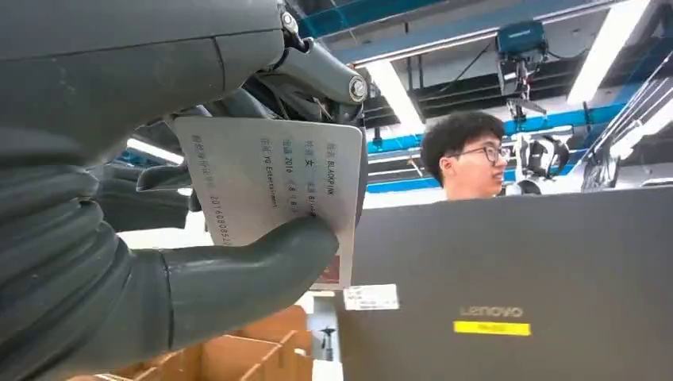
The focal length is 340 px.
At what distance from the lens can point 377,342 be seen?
0.404m

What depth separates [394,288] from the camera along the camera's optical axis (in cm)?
39.7

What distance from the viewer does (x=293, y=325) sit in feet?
1.190

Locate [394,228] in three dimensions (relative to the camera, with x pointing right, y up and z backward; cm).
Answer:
(5.7, -3.6, -39.7)

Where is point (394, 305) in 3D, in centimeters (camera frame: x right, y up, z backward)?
(5.8, -12.6, -39.7)

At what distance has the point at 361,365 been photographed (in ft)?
1.345

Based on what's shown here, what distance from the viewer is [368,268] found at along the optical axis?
40.7cm

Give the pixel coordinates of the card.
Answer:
(273,191)

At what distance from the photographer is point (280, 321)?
36.7cm

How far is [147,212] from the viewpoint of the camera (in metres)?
0.727

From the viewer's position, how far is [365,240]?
40.8 cm
